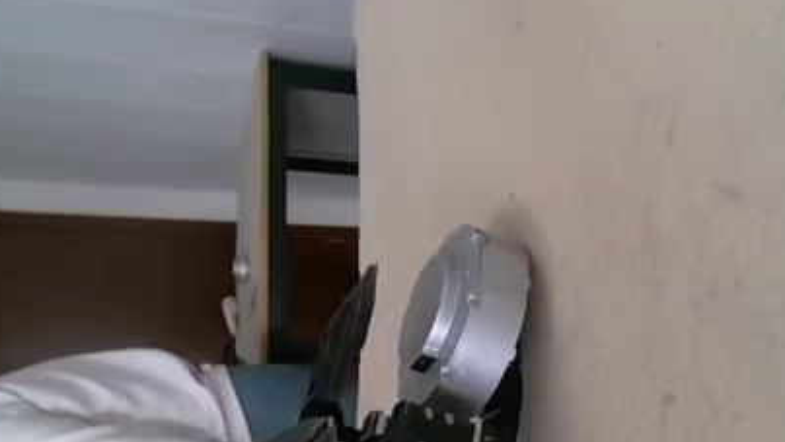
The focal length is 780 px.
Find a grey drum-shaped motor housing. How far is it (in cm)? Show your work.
Pixel: (468, 302)
Opposite edges: (440, 407), (487, 235)
Size in the image = √((487 - 440)² + (407 - 235)²) = 178 px
Physical size ≈ 7.7 cm
Distance = focal length × physical size / size in the image = 780 × 7.7 / 178 = 33.7 cm
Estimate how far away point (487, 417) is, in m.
0.360
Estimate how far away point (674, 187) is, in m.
0.248
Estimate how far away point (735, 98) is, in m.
0.220
